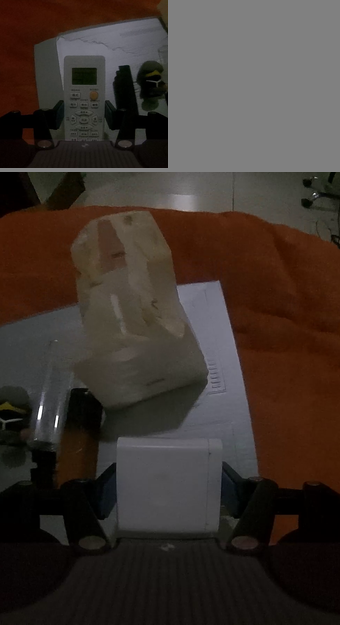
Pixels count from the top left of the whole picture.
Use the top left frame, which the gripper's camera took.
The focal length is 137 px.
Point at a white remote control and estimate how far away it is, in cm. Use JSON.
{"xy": [84, 98], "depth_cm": 13.2}
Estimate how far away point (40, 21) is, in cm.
26.2
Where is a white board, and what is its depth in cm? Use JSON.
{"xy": [104, 47], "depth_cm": 23.3}
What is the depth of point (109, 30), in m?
0.24
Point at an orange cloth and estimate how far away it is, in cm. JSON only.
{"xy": [3, 36], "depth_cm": 25.5}
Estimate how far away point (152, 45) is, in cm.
22.8
